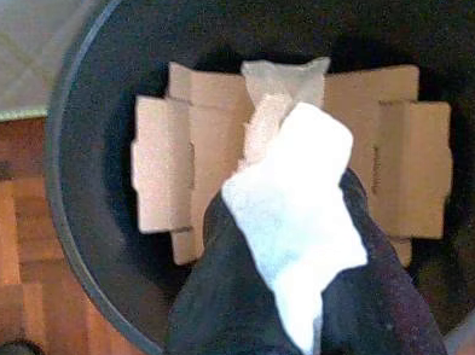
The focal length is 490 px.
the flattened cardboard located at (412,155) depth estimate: 35.0 cm
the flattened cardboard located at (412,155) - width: 5.8 cm
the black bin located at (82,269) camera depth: 27.8 cm
